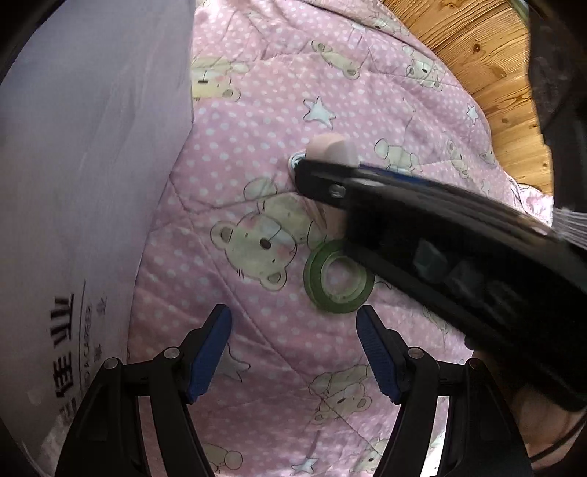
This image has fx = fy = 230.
Of the surface at [258, 377] and the surface at [450, 125], nearest the camera position is the surface at [258, 377].
Looking through the camera, the surface at [258, 311] is about 126 millimetres away.
The surface at [450, 125] and the surface at [258, 311] sit about 304 millimetres from each other.
Comparing how far the surface at [327, 235] and the surface at [222, 257] are from the camera, the nearer is the surface at [222, 257].
